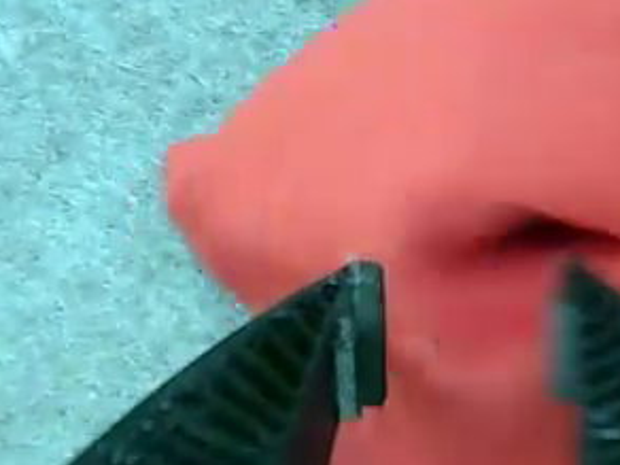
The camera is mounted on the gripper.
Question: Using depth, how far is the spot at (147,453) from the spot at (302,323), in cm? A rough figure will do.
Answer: 3 cm

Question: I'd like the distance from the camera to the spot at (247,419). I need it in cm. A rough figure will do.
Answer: 10 cm

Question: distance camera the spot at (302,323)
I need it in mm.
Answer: 120 mm

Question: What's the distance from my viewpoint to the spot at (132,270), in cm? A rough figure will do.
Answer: 23 cm

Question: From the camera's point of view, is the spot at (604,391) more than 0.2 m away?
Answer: no

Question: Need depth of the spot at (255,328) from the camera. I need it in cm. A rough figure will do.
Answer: 12 cm

